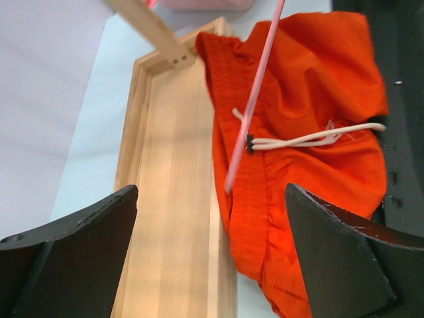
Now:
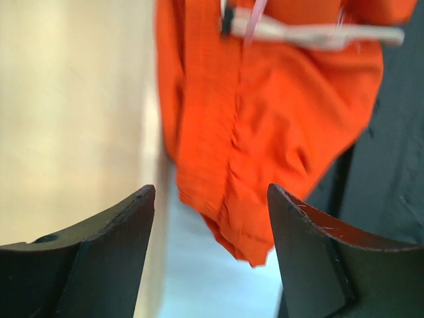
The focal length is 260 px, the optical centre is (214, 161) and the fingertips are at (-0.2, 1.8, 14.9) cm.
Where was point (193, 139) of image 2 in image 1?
[238, 221]
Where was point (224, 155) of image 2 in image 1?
[262, 230]
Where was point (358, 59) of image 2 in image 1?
[353, 145]
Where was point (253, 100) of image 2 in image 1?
[278, 189]
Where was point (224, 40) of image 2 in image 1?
[251, 154]
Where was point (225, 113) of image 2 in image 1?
[260, 201]
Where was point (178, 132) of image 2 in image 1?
[229, 220]
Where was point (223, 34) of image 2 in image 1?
[249, 150]
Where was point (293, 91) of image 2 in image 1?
[307, 178]
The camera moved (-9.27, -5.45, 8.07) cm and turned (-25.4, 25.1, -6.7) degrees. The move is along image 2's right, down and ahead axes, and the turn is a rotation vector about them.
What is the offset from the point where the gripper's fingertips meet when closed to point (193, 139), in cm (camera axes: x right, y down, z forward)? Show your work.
Same point in image 1: (238, 221)
Lens distortion: small
Without the rotation = (238, 221) rotated by (25.4, -25.1, 6.7) degrees = (118, 97)
Shift in x = 118 − 193 = -75 px
Pixels from centre = 118 − 214 = -96 px
Depth = (focal length × move right − pixels from centre × move ahead) / shift = (260 × (-9.27) − (-96) × 8.07) / (-75) = (-2410.2 − (-774.72)) / (-75) = -1635.48 / (-75) = 21.8 cm
Right of the camera = (x − centre x) × depth / focal length = (193 − 214) × 21.8 / 260 = -1.8 cm
Down from the camera = (y − centre y) × depth / focal length = (139 − 161) × 21.8 / 260 = -1.8 cm
From the fingertips = (right, down, depth) − fingertips = (-1.8, -1.8, 21.8) − (-0.2, 1.8, 14.9) = (-1.6, -3.6, 6.9) cm
Is that point where the fingertips would close? no
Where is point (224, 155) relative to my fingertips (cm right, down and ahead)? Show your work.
Same point in image 1: (262, 230)
Lens distortion: small
Without the rotation = (262, 230) rotated by (25.4, -25.1, 6.7) degrees = (143, 109)
Shift in x = 143 − 224 = -81 px
Pixels from centre = 143 − 214 = -71 px
Depth = (focal length × move right − pixels from centre × move ahead) / shift = (260 × (-9.27) − (-71) × 8.07) / (-81) = (-2410.2 − (-572.97)) / (-81) = -1837.23 / (-81) = 22.7 cm
Right of the camera = (x − centre x) × depth / focal length = (224 − 214) × 22.7 / 260 = 0.9 cm
Down from the camera = (y − centre y) × depth / focal length = (155 − 161) × 22.7 / 260 = -0.5 cm
From the fingertips = (right, down, depth) − fingertips = (0.9, -0.5, 22.7) − (-0.2, 1.8, 14.9) = (1.1, -2.3, 7.8) cm
Is that point where the fingertips would close? no
